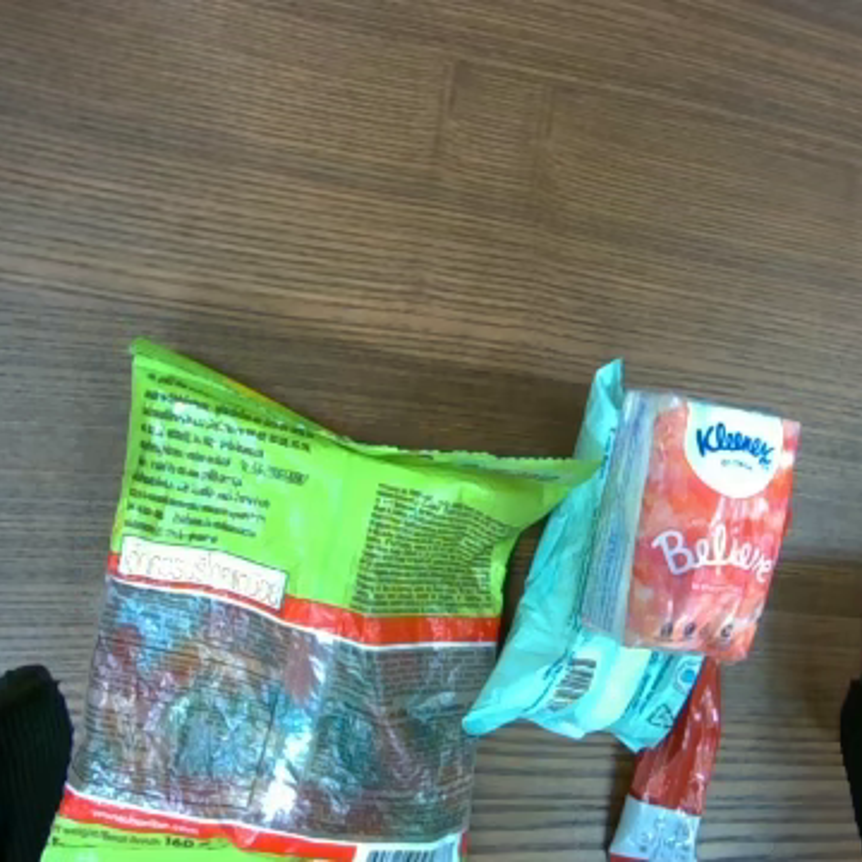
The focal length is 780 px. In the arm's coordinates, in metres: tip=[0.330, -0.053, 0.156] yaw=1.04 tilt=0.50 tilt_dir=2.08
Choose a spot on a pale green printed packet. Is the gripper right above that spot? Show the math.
Pale green printed packet: at (578, 683)
Where the gripper would land: (330, 531)
Offset right in the image ≈ 0.077 m
Offset up in the image ≈ -0.050 m
Image right, in the arm's axes = (cos(yaw), sin(yaw)) = (cos(1.04), sin(1.04)) = (0.506, 0.862)
Image up, in the arm's axes = (-sin(yaw), cos(yaw)) = (-0.862, 0.506)
Move = offset right · image right + offset up · image up = 0.077 · (0.506, 0.862) + (-0.050) · (-0.862, 0.506) = (0.082, 0.041) m
Target = tip + move = (0.330, -0.053) + (0.082, 0.041) = (0.412, -0.012) m
Distance to move = √(0.082² + 0.041²) = 0.092 m
Lined up (within 0.02 m)? 0.092 ≥ 0.02, so no
